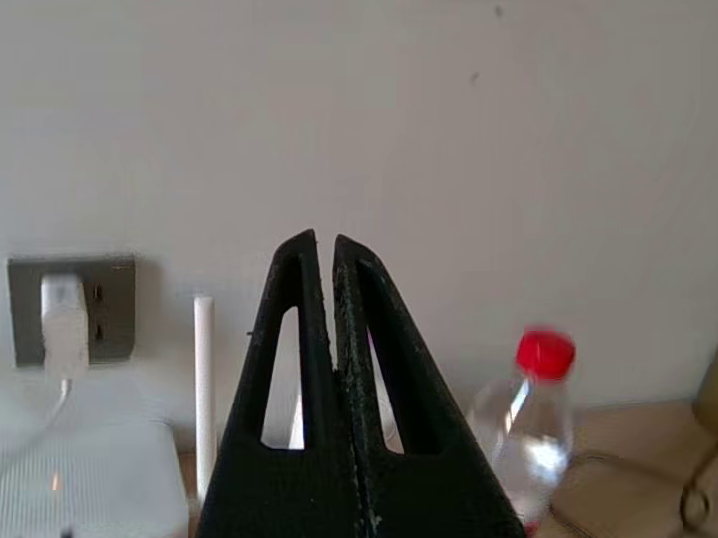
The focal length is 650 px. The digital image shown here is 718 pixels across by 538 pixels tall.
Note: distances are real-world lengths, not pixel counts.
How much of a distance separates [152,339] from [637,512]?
43.9cm

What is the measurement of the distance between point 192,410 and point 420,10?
1.197 ft

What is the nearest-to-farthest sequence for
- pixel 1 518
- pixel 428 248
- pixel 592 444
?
1. pixel 1 518
2. pixel 428 248
3. pixel 592 444

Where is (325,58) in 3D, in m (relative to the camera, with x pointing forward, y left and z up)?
(0.467, 0.025, 0.151)

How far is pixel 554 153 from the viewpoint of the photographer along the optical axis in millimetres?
575

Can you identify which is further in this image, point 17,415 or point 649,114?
point 649,114

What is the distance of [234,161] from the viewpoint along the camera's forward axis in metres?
0.470

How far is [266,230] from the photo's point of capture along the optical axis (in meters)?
0.501

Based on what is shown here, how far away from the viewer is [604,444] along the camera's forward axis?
669 millimetres

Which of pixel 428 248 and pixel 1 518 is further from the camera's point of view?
pixel 428 248

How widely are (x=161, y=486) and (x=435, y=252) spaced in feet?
0.971

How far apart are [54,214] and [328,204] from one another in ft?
0.675

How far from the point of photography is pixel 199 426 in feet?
1.592

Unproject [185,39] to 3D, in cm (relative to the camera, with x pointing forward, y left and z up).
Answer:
(42.4, 11.6, 15.4)

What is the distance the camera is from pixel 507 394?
1.374ft

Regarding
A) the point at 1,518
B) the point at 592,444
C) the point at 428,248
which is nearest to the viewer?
the point at 1,518

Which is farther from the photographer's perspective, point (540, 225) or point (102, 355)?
point (540, 225)

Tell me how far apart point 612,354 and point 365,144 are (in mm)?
367

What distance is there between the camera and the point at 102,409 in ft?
1.671

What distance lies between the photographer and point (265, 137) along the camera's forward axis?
47.2cm

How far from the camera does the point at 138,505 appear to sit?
18.25 inches

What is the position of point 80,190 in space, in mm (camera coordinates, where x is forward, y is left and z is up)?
(434, 196, 55)

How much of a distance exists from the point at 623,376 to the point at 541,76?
34.7cm
